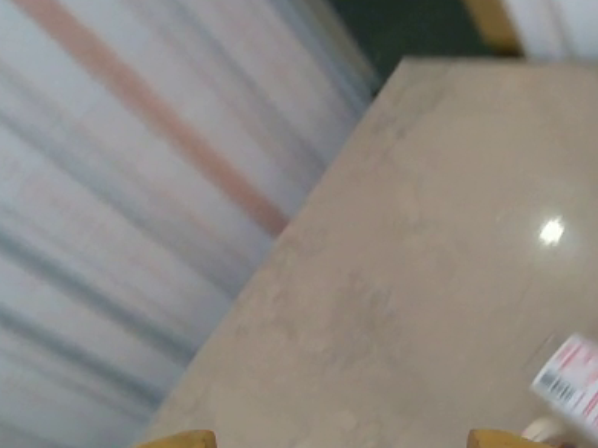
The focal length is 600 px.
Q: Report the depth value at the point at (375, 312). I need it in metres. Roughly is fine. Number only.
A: 0.64
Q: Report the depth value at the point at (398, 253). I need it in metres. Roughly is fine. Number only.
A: 0.67
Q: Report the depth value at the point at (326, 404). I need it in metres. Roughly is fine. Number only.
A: 0.61
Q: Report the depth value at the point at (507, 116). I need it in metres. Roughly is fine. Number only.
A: 0.69
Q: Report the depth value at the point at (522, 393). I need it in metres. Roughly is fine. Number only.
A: 0.49
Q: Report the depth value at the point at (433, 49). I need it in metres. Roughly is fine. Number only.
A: 2.24
